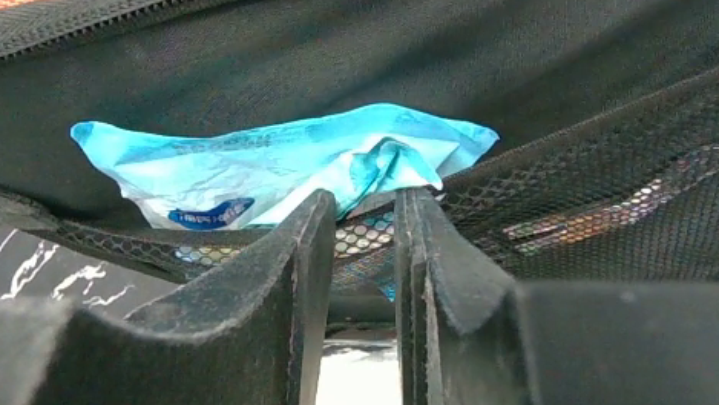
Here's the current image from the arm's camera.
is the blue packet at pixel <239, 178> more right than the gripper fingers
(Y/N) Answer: N
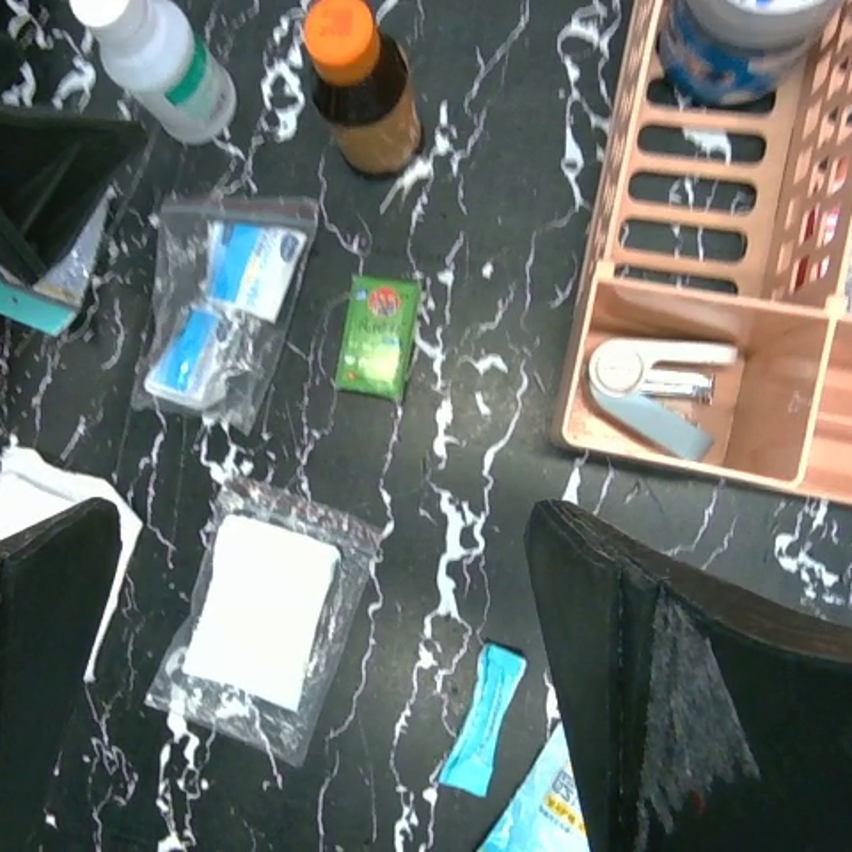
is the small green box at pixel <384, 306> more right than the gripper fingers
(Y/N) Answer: Y
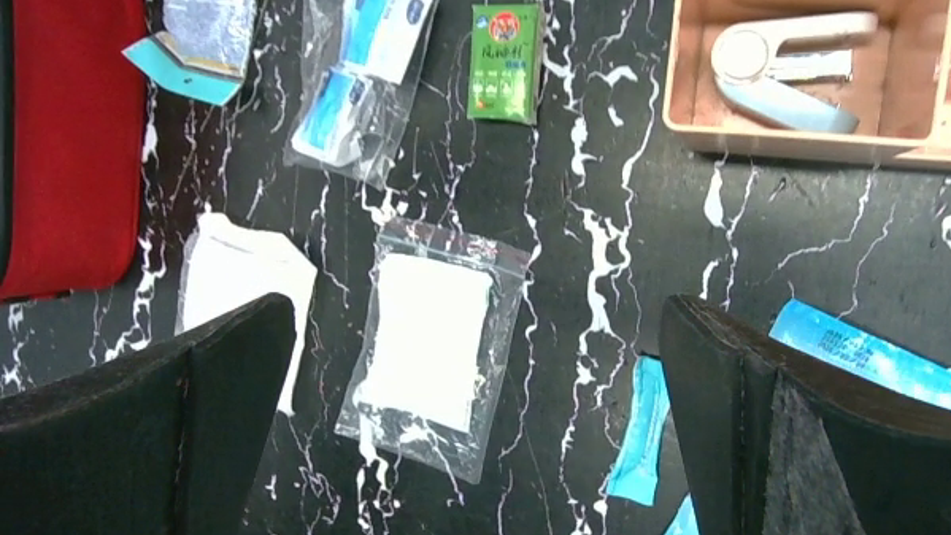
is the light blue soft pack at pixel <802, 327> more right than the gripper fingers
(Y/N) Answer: Y
